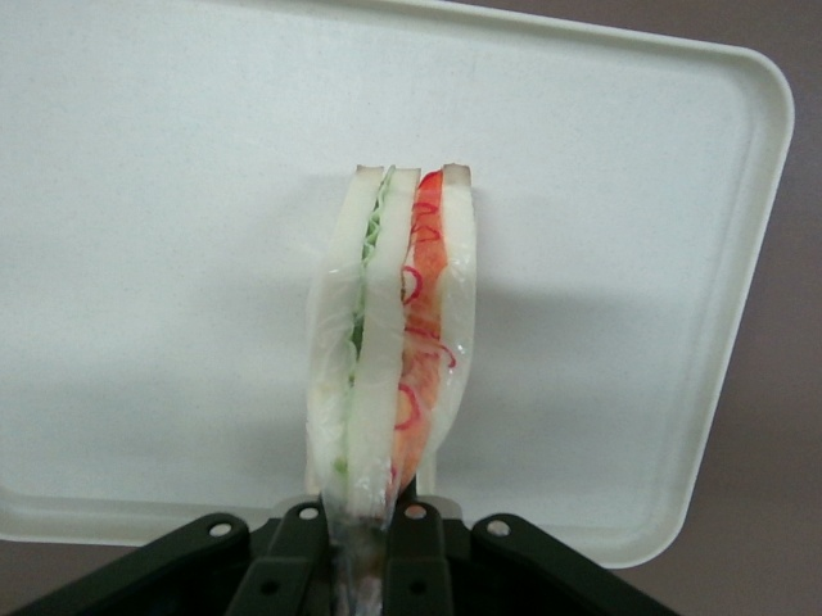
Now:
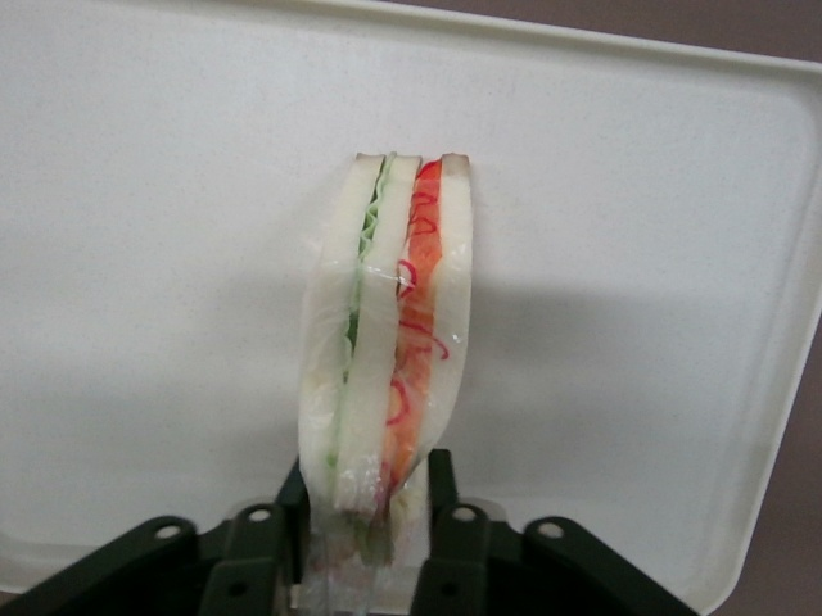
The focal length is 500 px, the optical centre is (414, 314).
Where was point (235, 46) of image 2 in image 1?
[217, 27]
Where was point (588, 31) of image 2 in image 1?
[541, 16]
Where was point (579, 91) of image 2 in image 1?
[534, 71]
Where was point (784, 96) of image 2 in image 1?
[717, 78]
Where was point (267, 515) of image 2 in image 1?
on the gripper
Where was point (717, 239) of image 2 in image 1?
[661, 208]
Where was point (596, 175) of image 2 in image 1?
[550, 148]
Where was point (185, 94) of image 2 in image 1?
[171, 71]
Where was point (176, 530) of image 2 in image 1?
on the gripper
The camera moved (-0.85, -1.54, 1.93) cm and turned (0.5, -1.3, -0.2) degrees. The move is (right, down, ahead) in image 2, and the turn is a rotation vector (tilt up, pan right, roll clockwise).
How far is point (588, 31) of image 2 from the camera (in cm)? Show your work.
In image 1: (541, 16)
Lens distortion: small
With the camera's turn undone = (541, 16) rotated by (-0.5, 1.3, 0.2) degrees = (553, 21)
Parallax in x = 553 - 588 = -35 px
Pixels from centre = 553 - 414 = 139 px
Depth = (focal length * move right - pixels from centre * move ahead) / parallax = (500 * (-0.85) - 139 * 1.93) / (-35) = (-425 - 268.27) / (-35) = -693.27 / (-35) = 19.8 cm
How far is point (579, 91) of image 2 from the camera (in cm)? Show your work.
In image 1: (534, 71)
Lens distortion: small
With the camera's turn undone = (534, 71) rotated by (-0.5, 1.3, 0.2) degrees = (546, 75)
Parallax in x = 546 - 579 = -33 px
Pixels from centre = 546 - 414 = 132 px
Depth = (focal length * move right - pixels from centre * move ahead) / parallax = (500 * (-0.85) - 132 * 1.93) / (-33) = (-425 - 254.76) / (-33) = -679.76 / (-33) = 20.6 cm
